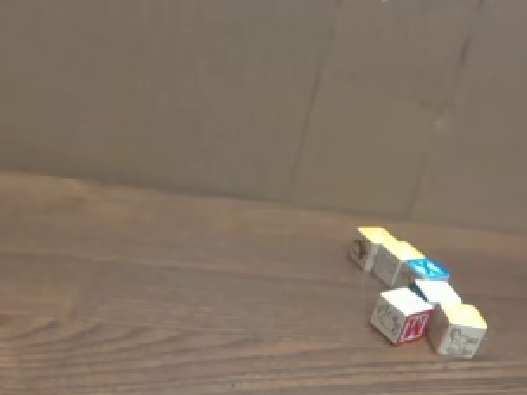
I'd like to know the width of the pale wooden cube @ (458, 328).
3.7 centimeters
